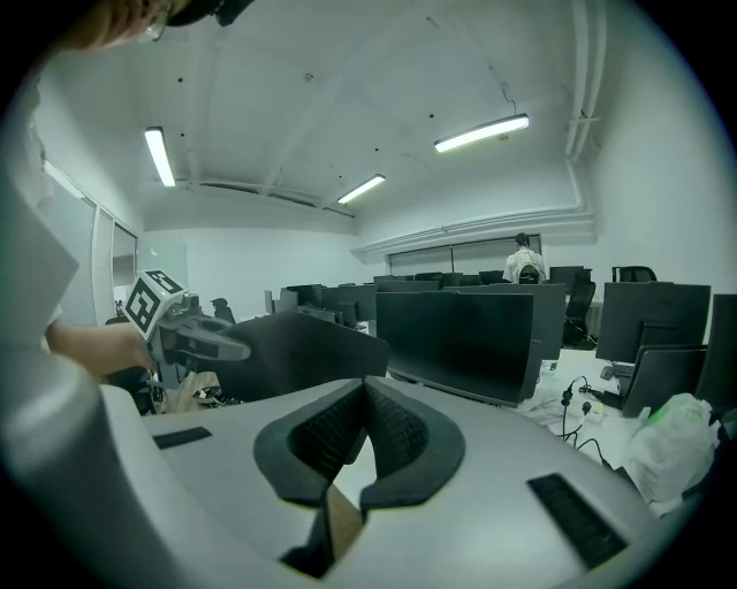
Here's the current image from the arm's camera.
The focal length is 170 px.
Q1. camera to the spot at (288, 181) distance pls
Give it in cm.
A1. 321.6 cm from the camera.

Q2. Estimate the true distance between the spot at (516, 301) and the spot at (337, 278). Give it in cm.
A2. About 435.9 cm apart.

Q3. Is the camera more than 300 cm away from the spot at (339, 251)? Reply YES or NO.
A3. YES

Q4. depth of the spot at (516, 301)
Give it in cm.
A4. That's 36.6 cm.

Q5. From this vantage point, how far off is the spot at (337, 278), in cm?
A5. Its depth is about 454.8 cm.

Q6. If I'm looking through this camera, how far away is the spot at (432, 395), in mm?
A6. The depth is 75 mm.

